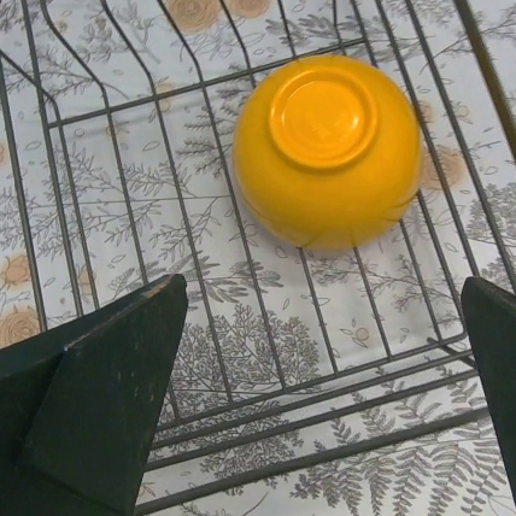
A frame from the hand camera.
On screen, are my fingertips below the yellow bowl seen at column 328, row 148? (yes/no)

Yes

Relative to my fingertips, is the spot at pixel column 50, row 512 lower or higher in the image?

Lower

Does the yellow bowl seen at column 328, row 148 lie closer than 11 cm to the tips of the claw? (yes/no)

Yes

